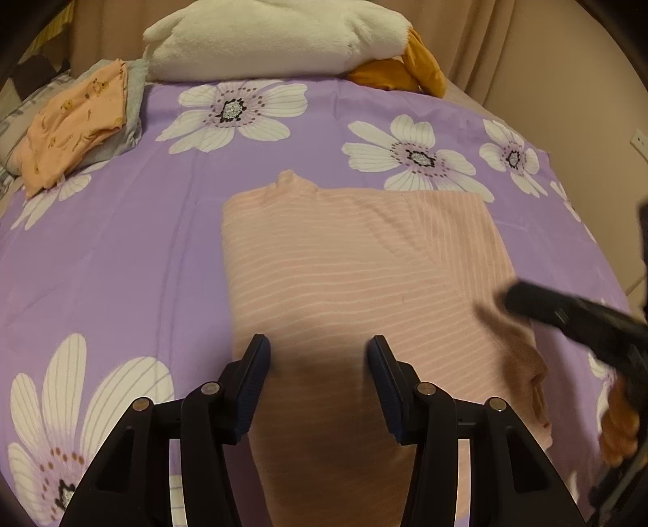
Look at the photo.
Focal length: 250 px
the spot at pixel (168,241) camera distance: 16.7 cm
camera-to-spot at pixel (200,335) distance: 13.1 cm
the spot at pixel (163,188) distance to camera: 20.4 cm
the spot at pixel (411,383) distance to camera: 7.9 cm
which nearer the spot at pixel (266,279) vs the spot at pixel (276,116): the spot at pixel (266,279)
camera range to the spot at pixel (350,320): 12.3 cm
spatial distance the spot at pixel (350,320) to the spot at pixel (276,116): 34.2 cm
